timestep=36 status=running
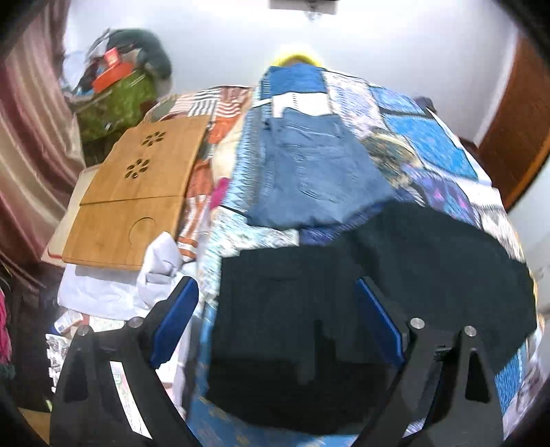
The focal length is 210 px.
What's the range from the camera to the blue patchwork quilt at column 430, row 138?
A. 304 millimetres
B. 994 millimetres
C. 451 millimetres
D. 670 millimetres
C

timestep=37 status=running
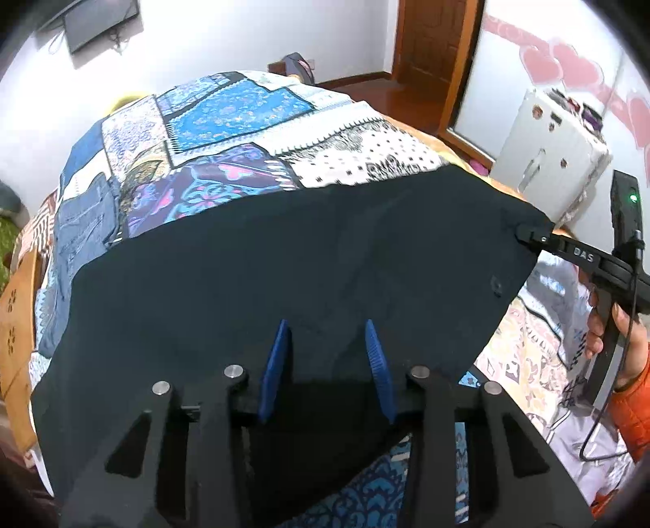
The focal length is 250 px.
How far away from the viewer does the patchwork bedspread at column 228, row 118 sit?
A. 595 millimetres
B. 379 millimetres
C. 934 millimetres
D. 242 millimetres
B

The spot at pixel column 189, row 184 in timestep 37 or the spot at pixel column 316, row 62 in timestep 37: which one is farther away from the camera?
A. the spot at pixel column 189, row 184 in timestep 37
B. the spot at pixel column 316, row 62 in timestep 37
B

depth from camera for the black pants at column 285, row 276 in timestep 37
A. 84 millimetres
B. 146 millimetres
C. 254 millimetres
B

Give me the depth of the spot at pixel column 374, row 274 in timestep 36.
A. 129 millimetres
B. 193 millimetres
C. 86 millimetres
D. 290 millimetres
B

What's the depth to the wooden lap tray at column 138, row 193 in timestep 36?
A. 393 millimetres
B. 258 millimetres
A

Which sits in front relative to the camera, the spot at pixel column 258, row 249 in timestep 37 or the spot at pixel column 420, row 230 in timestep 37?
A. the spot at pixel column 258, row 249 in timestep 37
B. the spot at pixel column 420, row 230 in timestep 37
A

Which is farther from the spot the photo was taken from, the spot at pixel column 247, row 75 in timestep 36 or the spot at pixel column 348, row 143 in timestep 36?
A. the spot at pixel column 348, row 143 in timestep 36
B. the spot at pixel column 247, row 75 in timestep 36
B

